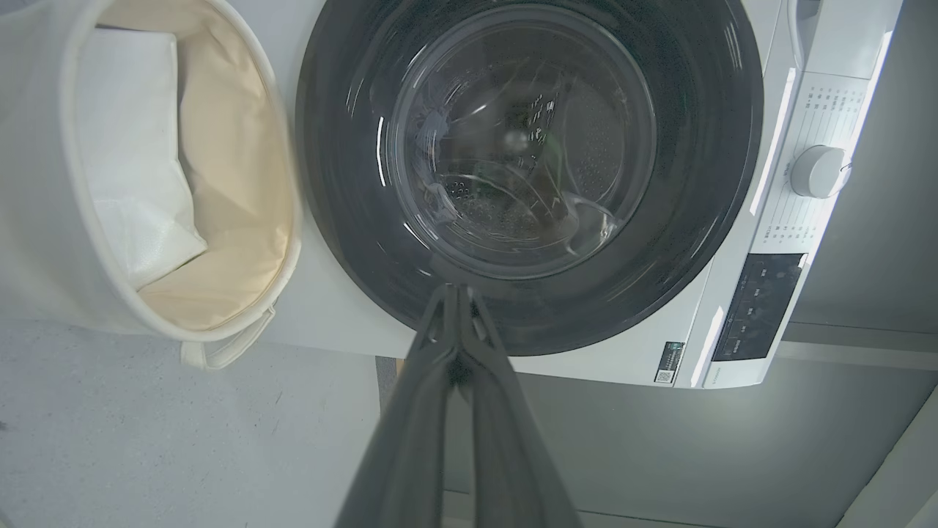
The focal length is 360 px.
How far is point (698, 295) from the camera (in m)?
0.458
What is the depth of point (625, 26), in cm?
36.0
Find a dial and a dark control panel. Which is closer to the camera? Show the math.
Dial: pixel (819, 171), depth ≈ 36.5 cm
Dark control panel: pixel (758, 303), depth ≈ 45.0 cm
Depths: 36.5 < 45.0
Closer: dial
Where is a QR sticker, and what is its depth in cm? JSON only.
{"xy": [667, 364], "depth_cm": 49.8}
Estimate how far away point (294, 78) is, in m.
0.421
